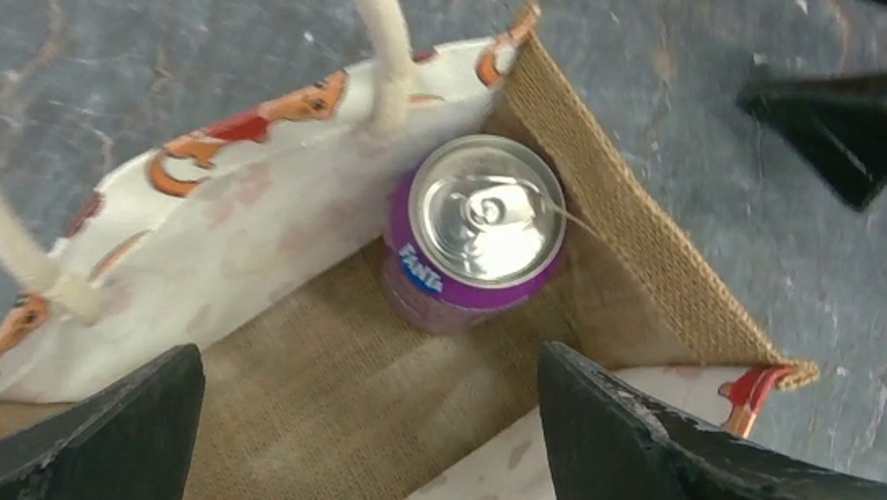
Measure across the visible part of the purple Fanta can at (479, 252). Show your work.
Physical size ≈ 6.0 cm
Endpoints: (430, 155), (507, 308)
Size in pixels = √((507 − 430)² + (308 − 155)²) = 171 px
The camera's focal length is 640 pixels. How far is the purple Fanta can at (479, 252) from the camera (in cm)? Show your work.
Distance = focal length × physical size ÷ size in pixels = 640 × 6.0 ÷ 171 = 22.5 cm
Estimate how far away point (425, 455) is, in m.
0.31
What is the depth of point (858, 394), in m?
0.32
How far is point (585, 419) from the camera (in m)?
0.11
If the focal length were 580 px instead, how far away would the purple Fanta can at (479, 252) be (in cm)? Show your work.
Distance = focal length × physical size ÷ size in pixels = 580 × 6.0 ÷ 171 = 20.4 cm
